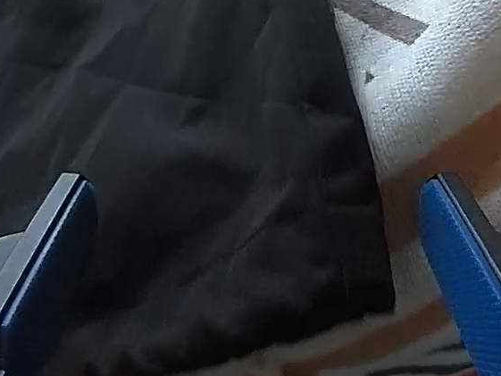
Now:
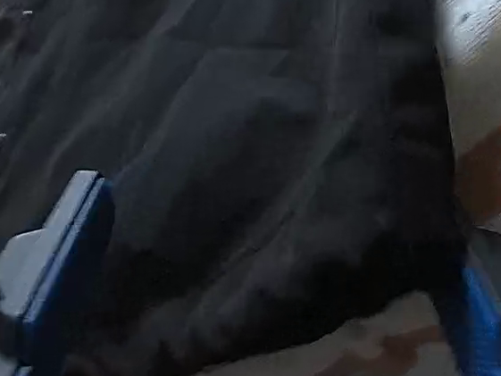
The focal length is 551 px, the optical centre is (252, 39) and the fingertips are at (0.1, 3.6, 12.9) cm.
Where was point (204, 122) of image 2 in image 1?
[123, 157]
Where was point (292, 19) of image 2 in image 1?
[205, 64]
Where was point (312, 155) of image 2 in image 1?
[236, 198]
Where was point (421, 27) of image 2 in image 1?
[339, 85]
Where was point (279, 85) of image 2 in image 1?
[191, 128]
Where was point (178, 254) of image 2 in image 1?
[103, 278]
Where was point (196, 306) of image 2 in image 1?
[119, 329]
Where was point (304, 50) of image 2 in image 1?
[215, 96]
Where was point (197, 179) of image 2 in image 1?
[112, 213]
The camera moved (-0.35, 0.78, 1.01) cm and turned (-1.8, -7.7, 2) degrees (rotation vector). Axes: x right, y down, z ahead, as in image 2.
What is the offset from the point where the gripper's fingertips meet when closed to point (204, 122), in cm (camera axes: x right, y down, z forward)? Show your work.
Same point in image 1: (123, 157)
Lens distortion: too large to triangulate
Estimated depth ≈ 15.5 cm
Right of the camera = (x − centre x) × depth ÷ focal length = (204 − 252) × 15.5 ÷ 551 = -1.4 cm
Down from the camera = (y − centre y) × depth ÷ focal length = (122 − 39) × 15.5 ÷ 551 = 2.3 cm
From the fingertips = (right, down, depth) − fingertips = (-1.4, 2.3, 15.5) − (0.1, 3.6, 12.9) = (-1.5, -1.3, 2.6) cm
Is that point where the fingertips would close? no
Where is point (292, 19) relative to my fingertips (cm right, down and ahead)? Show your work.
Same point in image 1: (205, 64)
Lens distortion: small
With the camera's turn undone = (205, 64) rotated by (1.8, 7.7, -2) degrees = (280, 47)
Shift in y = 47 − 19 = 28 px
Pixels from centre = 47 − 39 = 8 px
Depth = (focal length × move down − pixels from centre × move ahead) ÷ shift = (551 × 0.78 − 8 × 1.01) ÷ 28 = (429.78 − 8.08) ÷ 28 = 421.7 ÷ 28 = 15.1 cm
Right of the camera = (x − centre x) × depth ÷ focal length = (292 − 252) × 15.1 ÷ 551 = 1.1 cm
Down from the camera = (y − centre y) × depth ÷ focal length = (19 − 39) × 15.1 ÷ 551 = -0.5 cm
From the fingertips = (right, down, depth) − fingertips = (1.1, -0.5, 15.1) − (0.1, 3.6, 12.9) = (1.0, -4.1, 2.2) cm
Is that point where the fingertips would close? no
